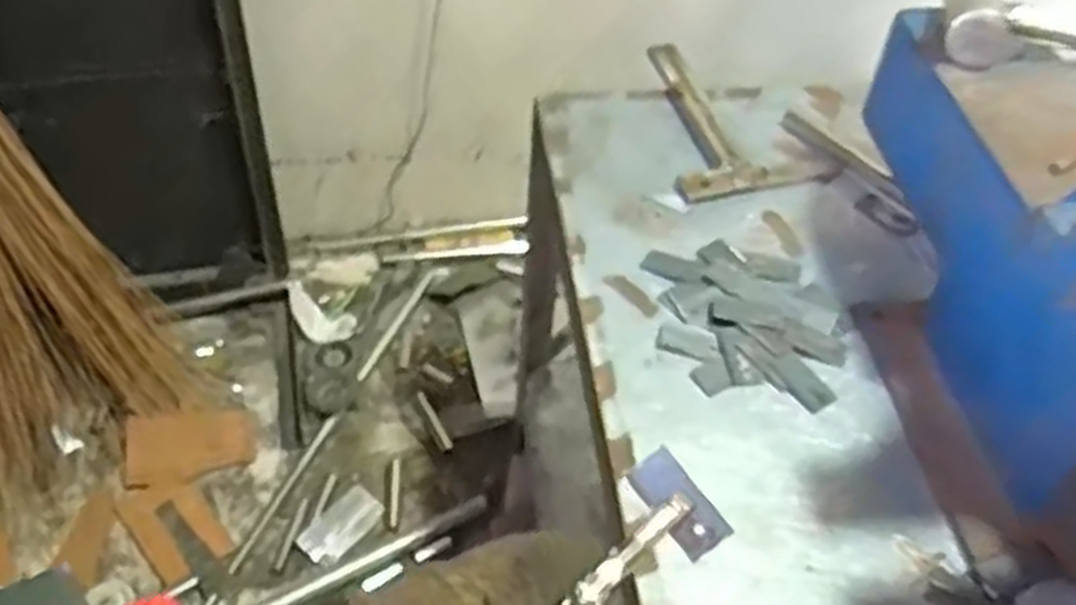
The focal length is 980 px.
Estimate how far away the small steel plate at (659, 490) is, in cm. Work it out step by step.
Edge pixels: (644, 459), (714, 547)
True size: about 5.0 cm
Size in pixels = sqrt((714 - 644)^2 + (547 - 459)^2) = 112 px
Distance = focal length * true size / size in pixels = 980 * 5.0 / 112 = 43.8 cm
